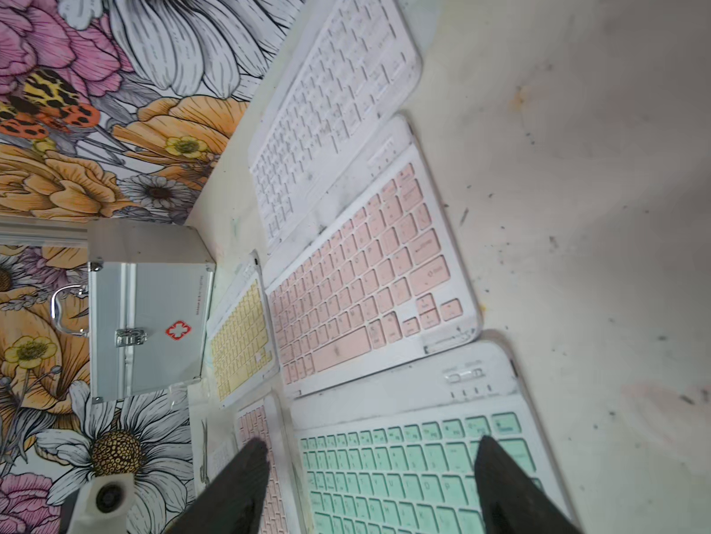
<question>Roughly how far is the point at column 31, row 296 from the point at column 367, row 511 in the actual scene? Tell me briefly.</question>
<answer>They're about 755 mm apart.</answer>
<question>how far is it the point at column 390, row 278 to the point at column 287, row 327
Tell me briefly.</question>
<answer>It's about 162 mm.</answer>
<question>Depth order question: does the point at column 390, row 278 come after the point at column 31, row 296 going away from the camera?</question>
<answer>no</answer>
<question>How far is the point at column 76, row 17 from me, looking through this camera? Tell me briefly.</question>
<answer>That's 322 mm.</answer>
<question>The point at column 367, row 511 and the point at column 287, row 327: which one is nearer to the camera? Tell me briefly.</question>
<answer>It looks like the point at column 367, row 511 is nearer.</answer>
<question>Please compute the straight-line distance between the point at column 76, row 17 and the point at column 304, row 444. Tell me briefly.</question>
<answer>Somewhere around 460 mm.</answer>
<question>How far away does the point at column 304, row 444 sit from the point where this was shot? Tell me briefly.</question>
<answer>About 308 mm.</answer>
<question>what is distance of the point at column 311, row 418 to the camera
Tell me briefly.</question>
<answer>Approximately 297 mm.</answer>
